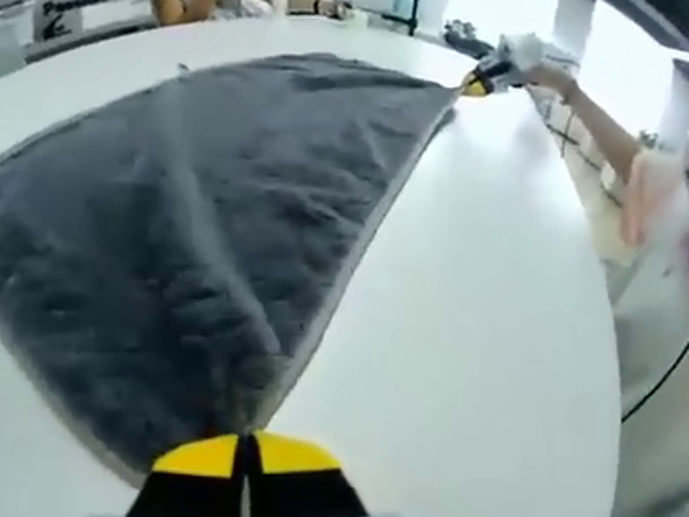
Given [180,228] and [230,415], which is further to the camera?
[180,228]

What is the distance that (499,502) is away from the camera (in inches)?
4.74

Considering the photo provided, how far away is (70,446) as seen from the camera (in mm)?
90

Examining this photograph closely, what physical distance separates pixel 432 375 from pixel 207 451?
114 millimetres

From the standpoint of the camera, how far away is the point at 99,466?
90mm

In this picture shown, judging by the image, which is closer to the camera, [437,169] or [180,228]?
[180,228]

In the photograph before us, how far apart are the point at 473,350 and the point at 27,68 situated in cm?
99.1

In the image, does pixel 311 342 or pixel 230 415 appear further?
pixel 311 342

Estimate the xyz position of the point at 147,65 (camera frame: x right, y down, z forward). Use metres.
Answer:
(-0.309, -0.338, 0.454)

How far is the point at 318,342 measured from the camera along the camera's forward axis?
159mm

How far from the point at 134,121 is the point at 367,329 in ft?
0.876

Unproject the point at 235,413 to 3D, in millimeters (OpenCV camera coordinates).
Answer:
(-39, 58, 116)

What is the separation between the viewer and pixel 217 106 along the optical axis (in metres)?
0.300

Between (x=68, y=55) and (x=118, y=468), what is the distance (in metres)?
0.938

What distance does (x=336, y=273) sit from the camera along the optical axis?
191 mm

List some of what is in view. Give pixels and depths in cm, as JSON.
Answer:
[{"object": "white table", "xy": [484, 359], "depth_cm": 17.8}, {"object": "towel", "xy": [189, 227], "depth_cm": 17.4}]

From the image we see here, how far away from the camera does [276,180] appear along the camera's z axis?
222 mm

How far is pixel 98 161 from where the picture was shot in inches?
8.05
